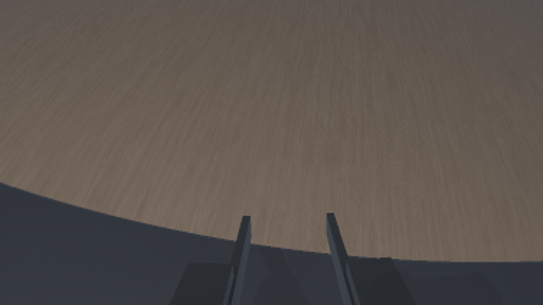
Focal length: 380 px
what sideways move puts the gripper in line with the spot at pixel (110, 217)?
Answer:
left by 3.3 inches
